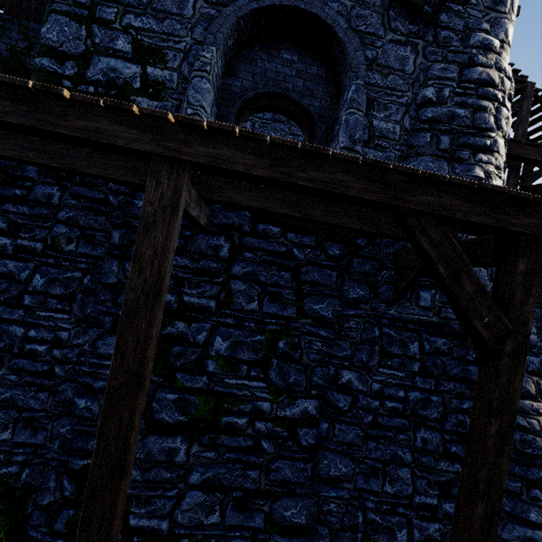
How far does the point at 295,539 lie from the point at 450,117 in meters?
8.42

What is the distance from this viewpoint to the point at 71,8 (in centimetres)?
532

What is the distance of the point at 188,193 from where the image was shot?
10.9 ft

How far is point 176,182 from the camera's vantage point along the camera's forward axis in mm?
2678

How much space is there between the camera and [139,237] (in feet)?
8.62

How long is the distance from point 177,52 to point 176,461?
7543 millimetres

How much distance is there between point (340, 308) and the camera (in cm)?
526

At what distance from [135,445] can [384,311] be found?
4388mm

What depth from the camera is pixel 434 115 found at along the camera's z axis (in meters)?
5.61

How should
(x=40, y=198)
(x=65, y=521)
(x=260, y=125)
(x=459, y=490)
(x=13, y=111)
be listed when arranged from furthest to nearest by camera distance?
(x=260, y=125) > (x=40, y=198) > (x=65, y=521) > (x=459, y=490) > (x=13, y=111)

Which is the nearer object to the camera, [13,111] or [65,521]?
[13,111]

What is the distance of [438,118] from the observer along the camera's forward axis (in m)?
5.61

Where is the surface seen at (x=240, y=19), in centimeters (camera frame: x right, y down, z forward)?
(-63, -514, 555)

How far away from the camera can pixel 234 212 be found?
206 inches

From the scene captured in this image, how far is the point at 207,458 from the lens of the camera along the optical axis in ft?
14.5

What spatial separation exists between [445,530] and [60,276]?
785 centimetres

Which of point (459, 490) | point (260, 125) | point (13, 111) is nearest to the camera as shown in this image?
point (13, 111)

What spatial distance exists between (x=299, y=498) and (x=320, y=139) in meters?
7.25

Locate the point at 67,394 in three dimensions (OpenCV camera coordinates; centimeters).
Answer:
(-329, 199, 437)

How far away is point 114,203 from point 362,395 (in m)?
5.75

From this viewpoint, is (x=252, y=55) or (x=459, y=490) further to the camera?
(x=252, y=55)

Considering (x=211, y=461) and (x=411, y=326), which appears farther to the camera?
(x=411, y=326)

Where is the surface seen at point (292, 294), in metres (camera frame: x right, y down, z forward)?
(0.41, 0.44, 5.15)
